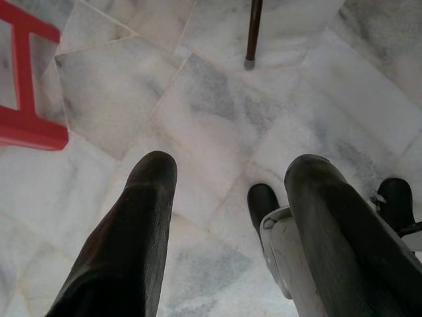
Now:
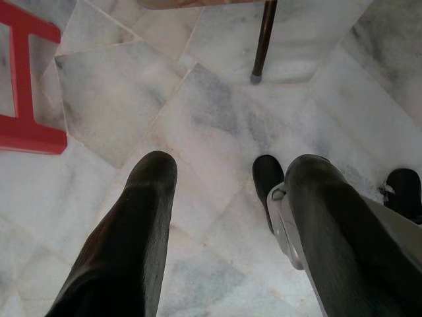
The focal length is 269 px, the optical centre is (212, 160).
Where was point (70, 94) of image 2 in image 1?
[70, 90]
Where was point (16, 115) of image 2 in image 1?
[18, 108]
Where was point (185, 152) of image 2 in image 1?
[184, 139]
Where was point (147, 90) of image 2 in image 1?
[145, 82]
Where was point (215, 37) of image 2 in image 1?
[208, 27]
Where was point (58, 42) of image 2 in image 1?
[57, 42]
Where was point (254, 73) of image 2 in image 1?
[247, 58]
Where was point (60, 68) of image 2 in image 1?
[60, 66]
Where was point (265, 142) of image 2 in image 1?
[262, 124]
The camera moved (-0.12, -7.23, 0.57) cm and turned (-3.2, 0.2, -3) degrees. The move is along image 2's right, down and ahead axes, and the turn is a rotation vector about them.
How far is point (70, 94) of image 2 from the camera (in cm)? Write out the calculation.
Match in image 1: (70, 90)
Lens distortion: small
With the camera's turn undone = (70, 90) rotated by (3.2, -0.2, 3) degrees = (71, 66)
Shift in y = 66 - 94 = -28 px
Pixels from centre = 66 - 160 = -94 px
Depth = (focal length × move down - pixels from centre × move ahead) / shift = (269 × (-7.23) - (-94) × 0.57) / (-28) = (-1944.87 - (-53.58)) / (-28) = -1891.29 / (-28) = 67.5 cm
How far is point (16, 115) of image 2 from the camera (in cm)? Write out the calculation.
Match in image 1: (18, 108)
Lens distortion: small
With the camera's turn undone = (18, 108) rotated by (3.2, -0.2, 3) degrees = (17, 82)
Shift in y = 82 - 115 = -33 px
Pixels from centre = 82 - 160 = -78 px
Depth = (focal length × move down - pixels from centre × move ahead) / shift = (269 × (-7.23) - (-78) × 0.57) / (-33) = (-1944.87 - (-44.46)) / (-33) = -1900.41 / (-33) = 57.6 cm
